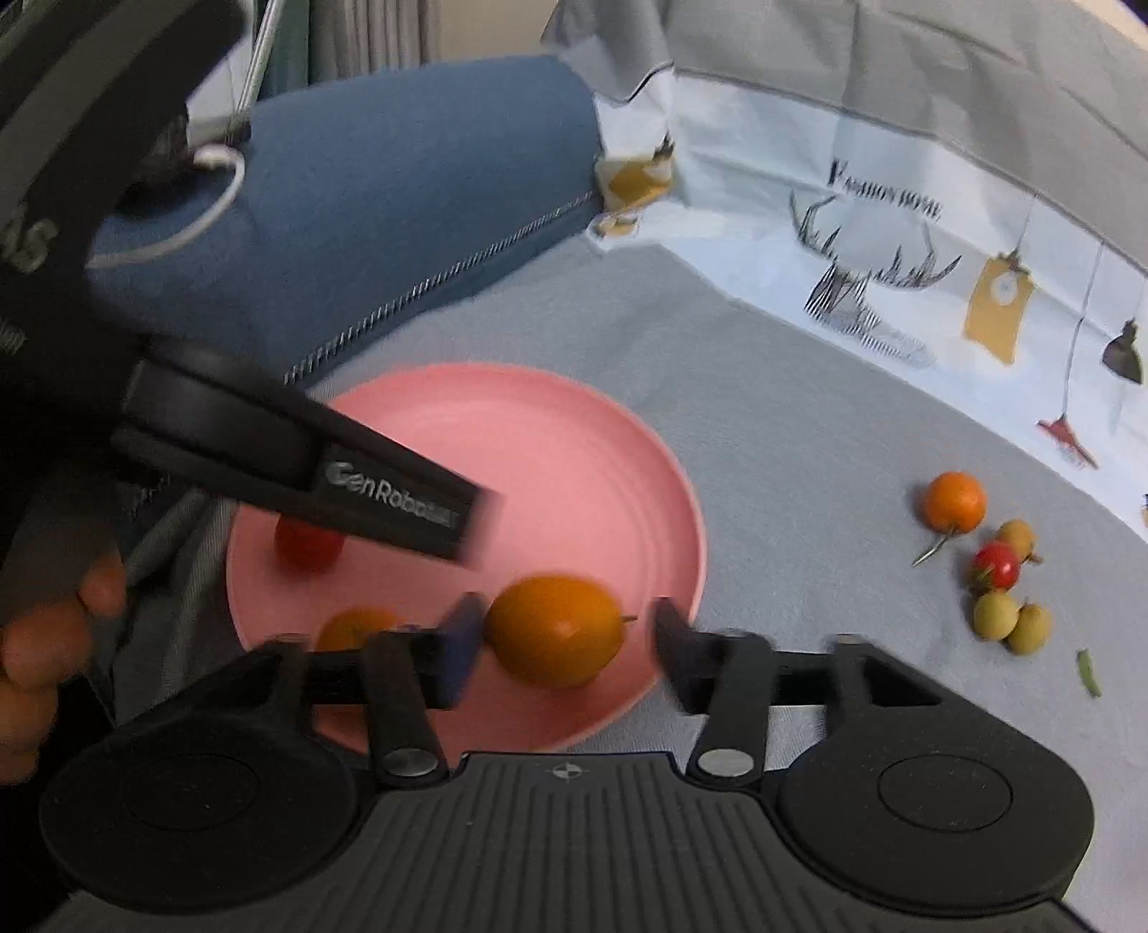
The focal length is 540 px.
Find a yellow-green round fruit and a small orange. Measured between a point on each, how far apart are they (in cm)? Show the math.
Yellow-green round fruit: pixel (994, 613), depth ≈ 20.4 cm
Small orange: pixel (552, 629), depth ≈ 12.5 cm
Difference across the image ≈ 22.3 cm
Depth difference = 20.4 - 12.5 = 7.9 cm
Distance = sqrt(difference across the image^2 + depth difference^2) = sqrt(22.3^2 + 7.9^2) = 23.7 cm
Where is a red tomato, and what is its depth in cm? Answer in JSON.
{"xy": [308, 549], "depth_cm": 20.1}
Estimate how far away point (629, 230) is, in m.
0.459
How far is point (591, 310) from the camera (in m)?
0.349
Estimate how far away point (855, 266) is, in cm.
42.9
